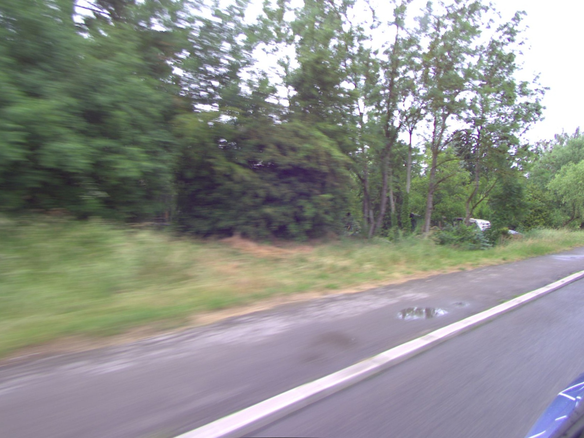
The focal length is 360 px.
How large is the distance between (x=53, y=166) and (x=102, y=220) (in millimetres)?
1856

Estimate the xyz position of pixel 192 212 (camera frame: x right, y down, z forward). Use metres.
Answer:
(-2.99, -0.20, 10.82)

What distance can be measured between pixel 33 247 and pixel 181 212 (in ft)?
16.4

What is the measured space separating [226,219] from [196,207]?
61.9 inches

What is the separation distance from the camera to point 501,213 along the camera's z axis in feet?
71.5

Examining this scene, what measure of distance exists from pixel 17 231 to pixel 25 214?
28.1 inches

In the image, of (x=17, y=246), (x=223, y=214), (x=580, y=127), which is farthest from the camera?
(x=580, y=127)

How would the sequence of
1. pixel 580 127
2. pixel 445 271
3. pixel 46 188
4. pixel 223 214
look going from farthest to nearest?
1. pixel 580 127
2. pixel 223 214
3. pixel 445 271
4. pixel 46 188

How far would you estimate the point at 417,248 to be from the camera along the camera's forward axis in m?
11.5

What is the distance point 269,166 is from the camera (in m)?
10.3

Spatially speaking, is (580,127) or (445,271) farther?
(580,127)

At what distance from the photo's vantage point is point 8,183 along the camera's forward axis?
7082mm

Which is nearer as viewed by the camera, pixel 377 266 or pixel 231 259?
pixel 231 259

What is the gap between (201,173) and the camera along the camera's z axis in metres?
9.98

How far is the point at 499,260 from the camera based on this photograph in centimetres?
1113

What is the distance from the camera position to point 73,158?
676 cm

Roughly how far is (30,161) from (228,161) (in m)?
4.28

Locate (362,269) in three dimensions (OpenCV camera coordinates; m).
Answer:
(1.56, 1.08, 8.17)

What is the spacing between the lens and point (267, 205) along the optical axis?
33.7 feet

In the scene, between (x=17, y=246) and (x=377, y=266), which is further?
(x=377, y=266)

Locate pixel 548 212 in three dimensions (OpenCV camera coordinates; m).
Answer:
(24.09, -0.59, 34.98)

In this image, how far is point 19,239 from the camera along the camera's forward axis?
652 centimetres

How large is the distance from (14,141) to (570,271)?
13.4 m
